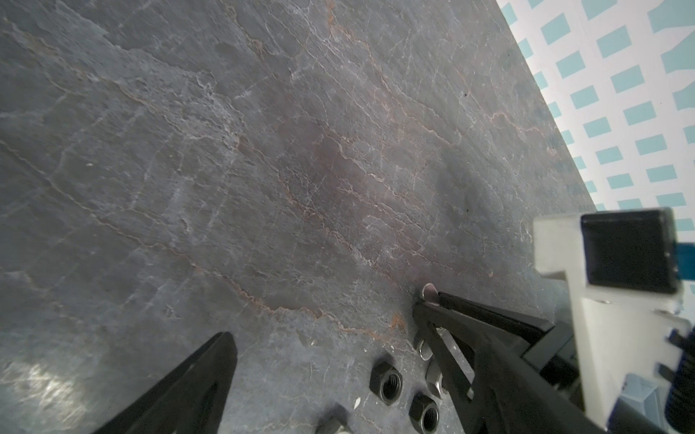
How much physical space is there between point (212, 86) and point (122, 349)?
0.137m

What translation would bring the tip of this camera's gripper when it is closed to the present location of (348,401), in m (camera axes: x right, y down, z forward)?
(-0.002, 0.071, 0.071)

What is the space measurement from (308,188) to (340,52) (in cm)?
11.4

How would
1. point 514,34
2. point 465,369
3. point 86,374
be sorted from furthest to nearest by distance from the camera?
point 514,34 > point 465,369 > point 86,374

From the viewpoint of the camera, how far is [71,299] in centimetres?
10.6

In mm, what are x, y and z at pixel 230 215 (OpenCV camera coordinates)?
(-72, 3, 143)

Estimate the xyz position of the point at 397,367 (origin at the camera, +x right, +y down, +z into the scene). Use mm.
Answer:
(35, 115, 189)

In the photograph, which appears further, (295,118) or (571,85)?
(571,85)

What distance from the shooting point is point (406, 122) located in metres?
0.232

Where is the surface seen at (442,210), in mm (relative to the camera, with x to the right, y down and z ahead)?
(90, 1, 242)

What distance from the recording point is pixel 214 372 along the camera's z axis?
89 mm

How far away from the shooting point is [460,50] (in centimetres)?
29.9

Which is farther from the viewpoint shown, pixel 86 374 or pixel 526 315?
pixel 526 315

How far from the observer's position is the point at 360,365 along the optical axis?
0.173 meters

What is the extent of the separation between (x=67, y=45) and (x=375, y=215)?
0.193 metres

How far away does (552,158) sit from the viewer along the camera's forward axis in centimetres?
40.1

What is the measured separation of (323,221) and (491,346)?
11.9cm

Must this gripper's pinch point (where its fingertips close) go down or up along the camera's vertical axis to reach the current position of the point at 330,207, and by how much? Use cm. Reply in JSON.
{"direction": "up", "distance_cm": 5.3}

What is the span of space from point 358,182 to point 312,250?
6.3cm

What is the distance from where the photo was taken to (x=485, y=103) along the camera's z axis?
0.312 meters

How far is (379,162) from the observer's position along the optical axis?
0.682ft

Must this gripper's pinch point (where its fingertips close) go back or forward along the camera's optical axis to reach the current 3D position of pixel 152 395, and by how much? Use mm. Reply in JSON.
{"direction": "back", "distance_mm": 28}

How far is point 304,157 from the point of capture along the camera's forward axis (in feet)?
0.566

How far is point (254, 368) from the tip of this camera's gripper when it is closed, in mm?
79

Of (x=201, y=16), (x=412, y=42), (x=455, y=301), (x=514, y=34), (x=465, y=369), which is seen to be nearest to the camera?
(x=201, y=16)

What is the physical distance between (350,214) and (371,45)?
14.9 cm
